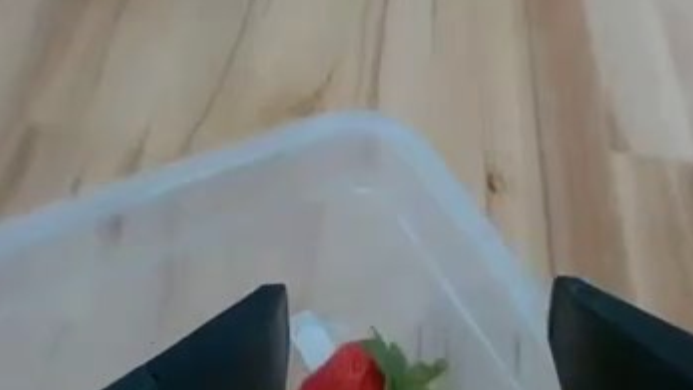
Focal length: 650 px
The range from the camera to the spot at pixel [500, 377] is 23.5cm.
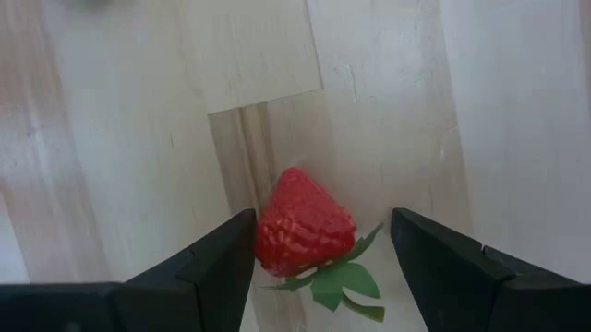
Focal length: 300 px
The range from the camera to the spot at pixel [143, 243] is 12.1cm.
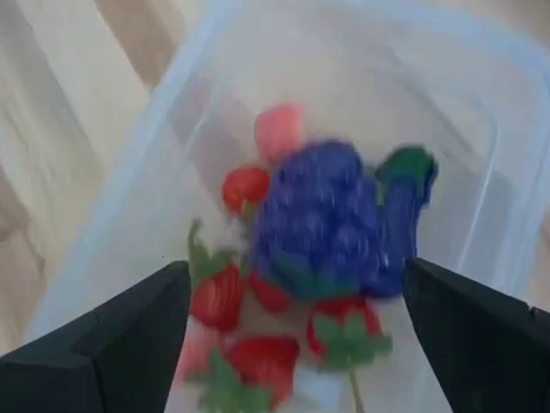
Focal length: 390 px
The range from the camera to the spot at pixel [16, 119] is 22.8cm.
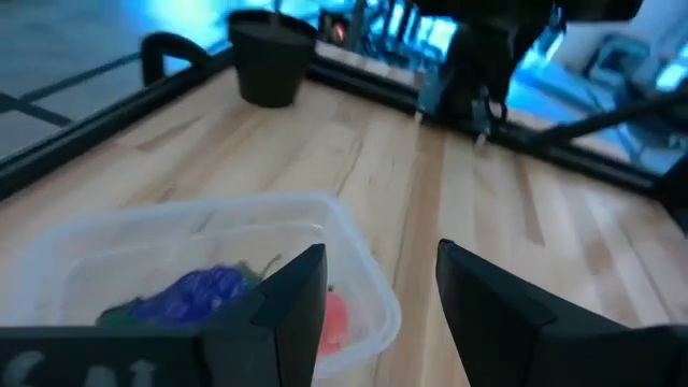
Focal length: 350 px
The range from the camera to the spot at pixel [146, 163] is 35.5cm.
